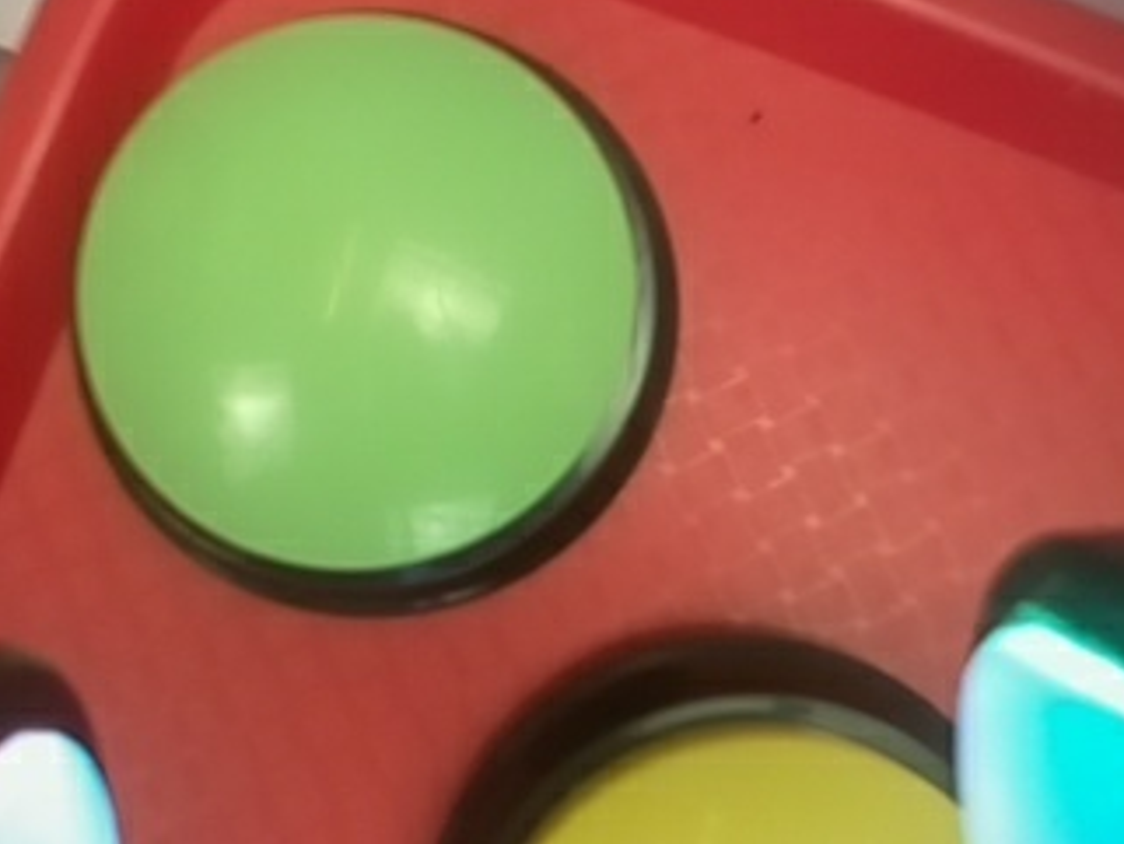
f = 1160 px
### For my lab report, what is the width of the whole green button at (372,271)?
7.2 centimeters

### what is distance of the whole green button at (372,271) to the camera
14.1 centimeters

